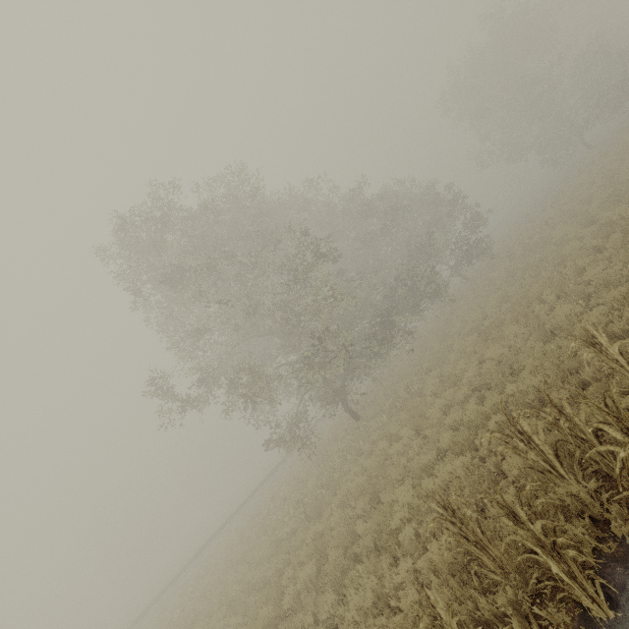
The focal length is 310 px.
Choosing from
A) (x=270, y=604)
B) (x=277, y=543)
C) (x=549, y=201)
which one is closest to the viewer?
(x=270, y=604)

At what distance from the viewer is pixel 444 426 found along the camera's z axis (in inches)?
376

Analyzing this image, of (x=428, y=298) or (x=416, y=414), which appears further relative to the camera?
(x=428, y=298)

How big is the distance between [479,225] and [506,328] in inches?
734

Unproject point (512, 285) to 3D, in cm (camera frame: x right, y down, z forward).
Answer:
(1027, -150, 1631)

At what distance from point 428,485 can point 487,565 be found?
10.5ft

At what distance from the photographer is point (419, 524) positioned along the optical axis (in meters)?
6.62

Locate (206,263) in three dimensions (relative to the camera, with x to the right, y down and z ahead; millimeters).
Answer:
(-4865, -2288, 14219)

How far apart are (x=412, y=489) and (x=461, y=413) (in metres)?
2.55

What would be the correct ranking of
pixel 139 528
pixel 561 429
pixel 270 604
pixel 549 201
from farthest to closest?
1. pixel 139 528
2. pixel 549 201
3. pixel 270 604
4. pixel 561 429

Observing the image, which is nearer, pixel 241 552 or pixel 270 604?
pixel 270 604

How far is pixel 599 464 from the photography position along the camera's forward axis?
4625 millimetres

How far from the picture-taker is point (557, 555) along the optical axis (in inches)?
135

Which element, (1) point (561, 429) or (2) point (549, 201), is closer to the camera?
(1) point (561, 429)

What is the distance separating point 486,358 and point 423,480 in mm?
5188

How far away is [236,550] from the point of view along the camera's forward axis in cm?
1741

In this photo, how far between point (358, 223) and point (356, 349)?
32.9 feet

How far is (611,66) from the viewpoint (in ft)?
94.6

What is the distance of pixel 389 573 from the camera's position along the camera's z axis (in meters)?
6.26

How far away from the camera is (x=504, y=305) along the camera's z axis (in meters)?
13.8
